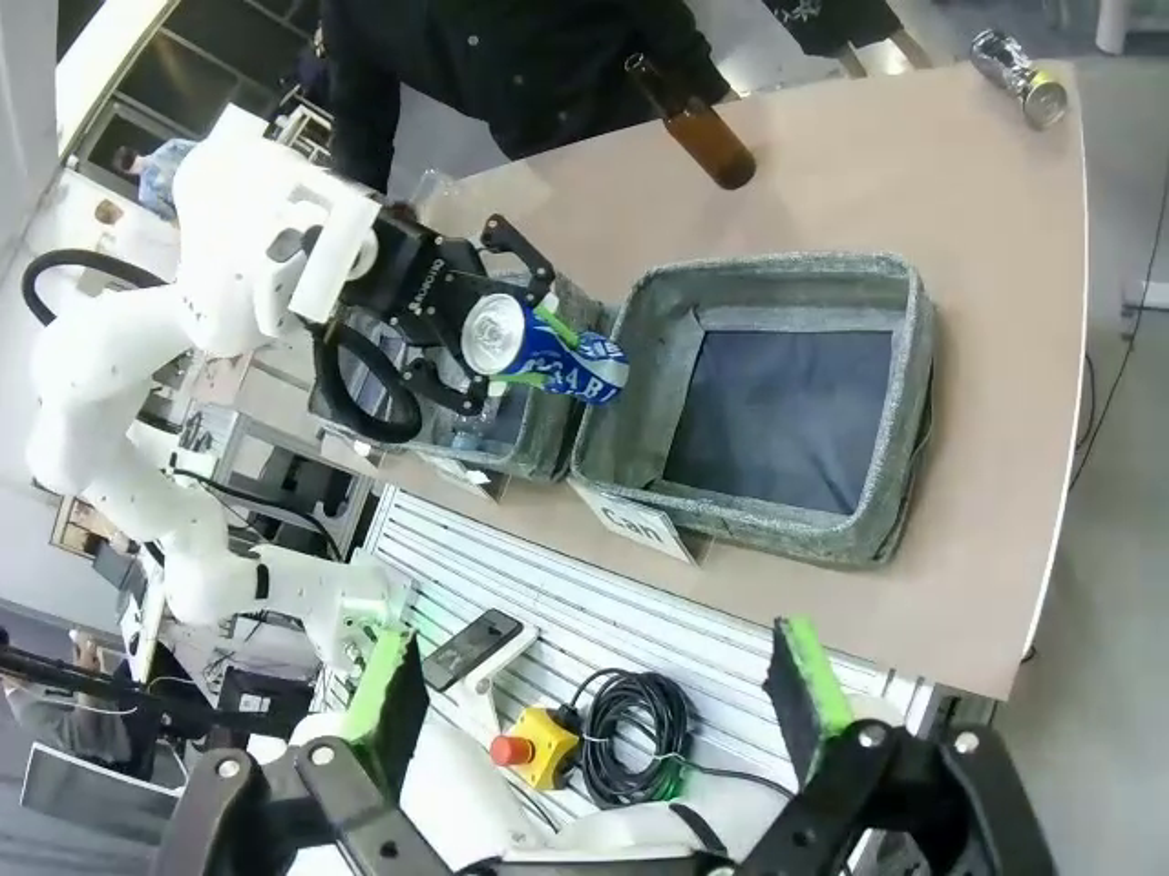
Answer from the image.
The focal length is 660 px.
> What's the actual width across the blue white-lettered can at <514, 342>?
4.5 cm
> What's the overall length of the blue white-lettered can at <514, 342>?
12.1 cm
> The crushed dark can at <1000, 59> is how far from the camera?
45.4 cm
